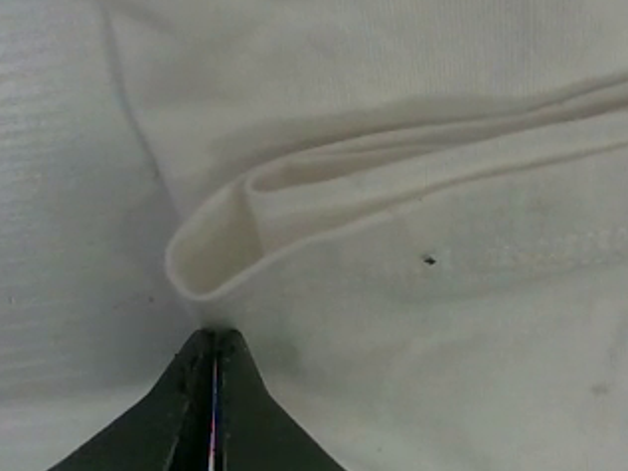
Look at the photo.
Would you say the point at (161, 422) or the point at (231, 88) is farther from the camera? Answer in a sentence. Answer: The point at (231, 88) is further away.
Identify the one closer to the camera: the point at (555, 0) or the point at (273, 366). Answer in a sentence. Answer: It's the point at (555, 0).
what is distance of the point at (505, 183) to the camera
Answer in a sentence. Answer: I'd estimate 12.4 centimeters.
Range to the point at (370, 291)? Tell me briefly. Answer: 13.5 centimeters or so.
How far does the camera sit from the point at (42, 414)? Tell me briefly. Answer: Estimated at 15.2 centimeters.
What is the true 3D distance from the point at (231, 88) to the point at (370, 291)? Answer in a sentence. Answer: They're about 4.2 centimeters apart.
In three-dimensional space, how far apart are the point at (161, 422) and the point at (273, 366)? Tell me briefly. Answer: Just about 4.7 centimeters.
